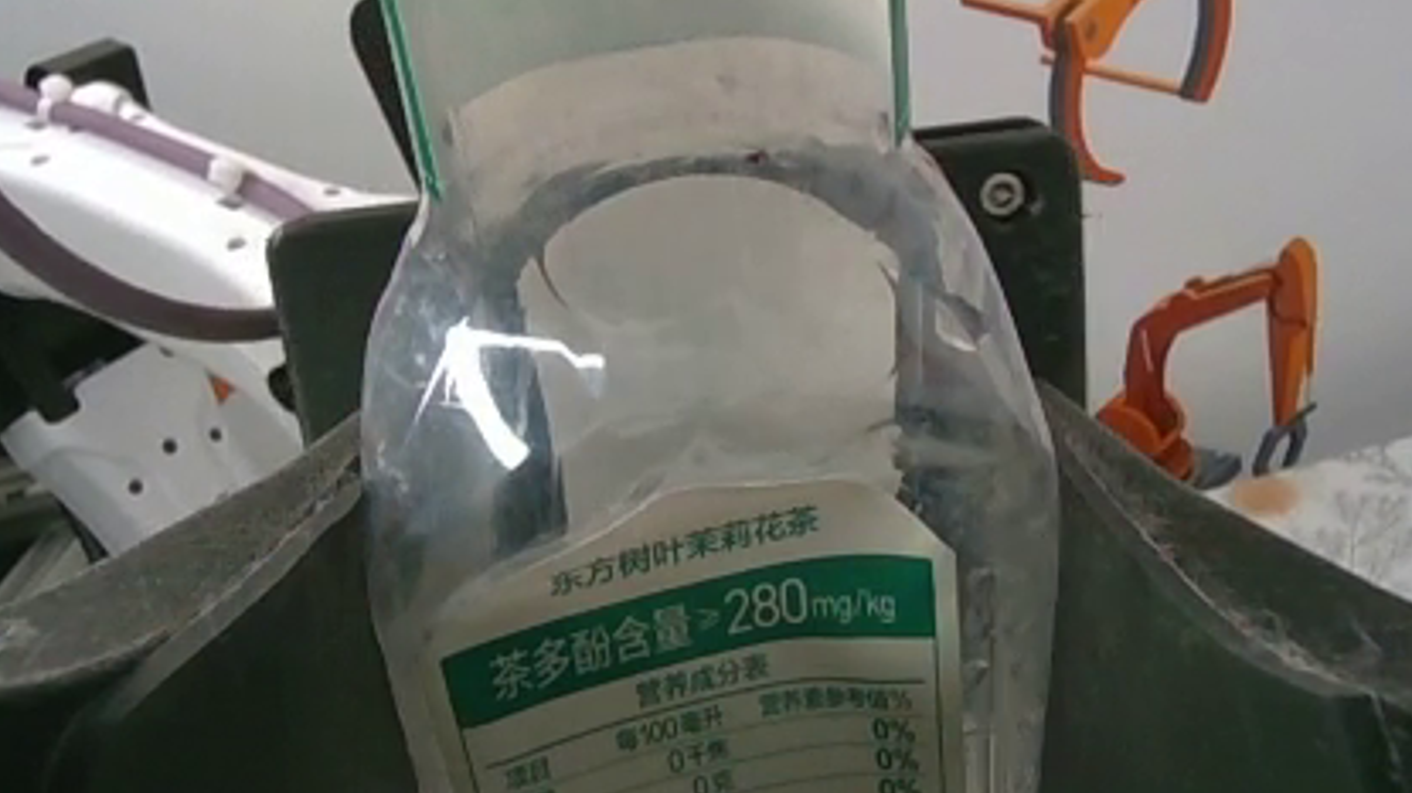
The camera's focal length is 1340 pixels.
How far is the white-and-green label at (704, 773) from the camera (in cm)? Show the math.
True size ≈ 3.9 cm
Opposite edges: (457, 782), (960, 764)
Apparent size = √((960 − 457)² + (782 − 764)²) = 503 px
Distance = focal length × true size ÷ apparent size = 1340 × 3.9 ÷ 503 = 10.4 cm
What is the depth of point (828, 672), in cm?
9.9
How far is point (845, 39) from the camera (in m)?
0.10
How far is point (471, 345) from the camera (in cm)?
10.2
